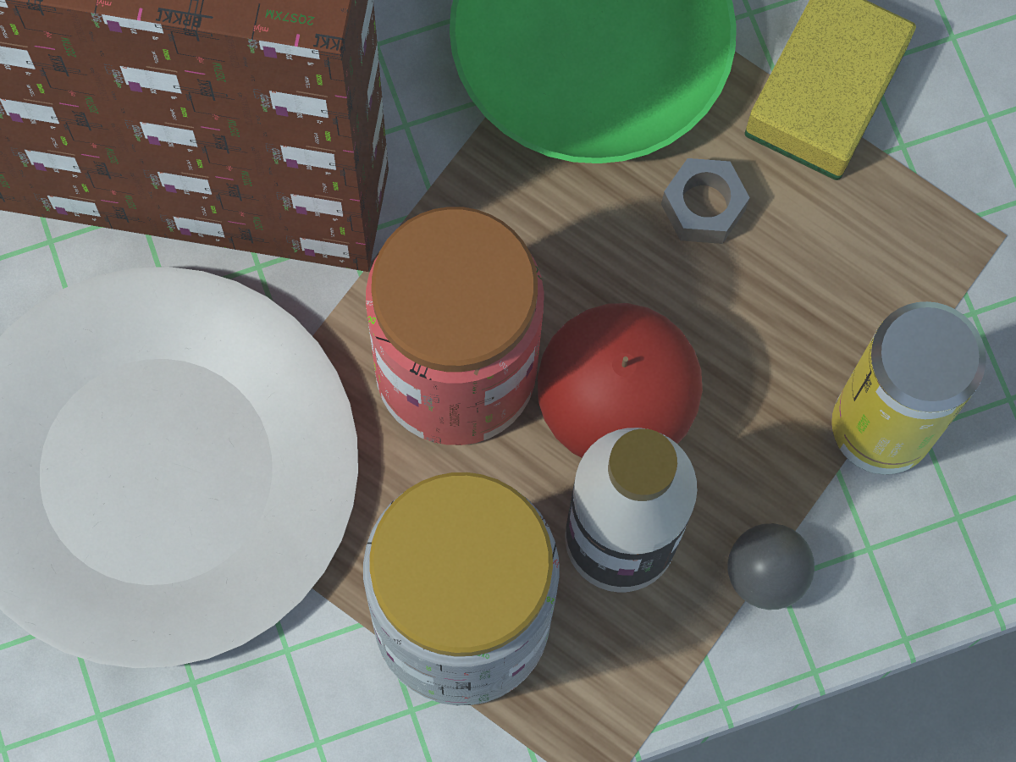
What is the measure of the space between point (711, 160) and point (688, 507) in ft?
0.753

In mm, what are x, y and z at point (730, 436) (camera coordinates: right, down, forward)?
(114, 28, 1240)

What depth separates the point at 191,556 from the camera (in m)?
1.215

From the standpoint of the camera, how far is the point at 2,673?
120.3 centimetres

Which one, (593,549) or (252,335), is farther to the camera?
(252,335)

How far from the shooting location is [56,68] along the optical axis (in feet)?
3.453

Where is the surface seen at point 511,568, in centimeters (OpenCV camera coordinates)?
(0.2, 8.2, 106.5)

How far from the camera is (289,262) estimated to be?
1262mm

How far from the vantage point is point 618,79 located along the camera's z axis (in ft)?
4.221

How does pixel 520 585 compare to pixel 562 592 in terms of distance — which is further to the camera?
pixel 562 592

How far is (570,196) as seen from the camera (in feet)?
4.177

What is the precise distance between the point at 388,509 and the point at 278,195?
18.2cm

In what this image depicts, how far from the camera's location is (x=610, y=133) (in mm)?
1273

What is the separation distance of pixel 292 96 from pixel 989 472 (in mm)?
428

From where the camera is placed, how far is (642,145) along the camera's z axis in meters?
1.257

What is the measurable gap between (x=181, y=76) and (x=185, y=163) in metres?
0.112
